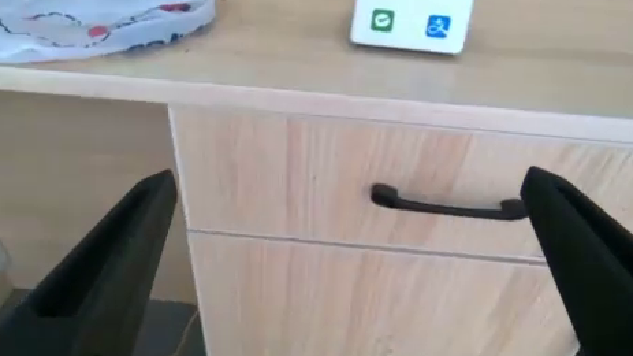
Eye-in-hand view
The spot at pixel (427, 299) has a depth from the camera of 43.4 centimetres.
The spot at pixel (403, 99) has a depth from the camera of 30.2 centimetres.
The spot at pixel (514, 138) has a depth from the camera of 30.7 centimetres.
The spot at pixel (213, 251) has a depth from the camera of 39.5 centimetres.
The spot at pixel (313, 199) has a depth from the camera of 34.9 centimetres.
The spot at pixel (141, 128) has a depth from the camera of 82.6 centimetres.
